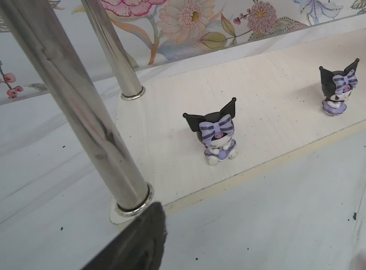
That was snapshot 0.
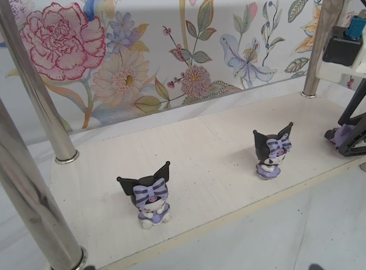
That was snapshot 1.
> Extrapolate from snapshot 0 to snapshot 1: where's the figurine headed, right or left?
left
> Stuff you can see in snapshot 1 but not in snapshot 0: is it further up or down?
up
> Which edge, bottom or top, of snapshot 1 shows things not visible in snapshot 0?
top
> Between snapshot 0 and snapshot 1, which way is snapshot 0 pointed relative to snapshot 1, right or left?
left
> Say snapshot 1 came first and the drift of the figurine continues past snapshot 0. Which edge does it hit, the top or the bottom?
the top
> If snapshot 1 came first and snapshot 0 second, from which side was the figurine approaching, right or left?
left
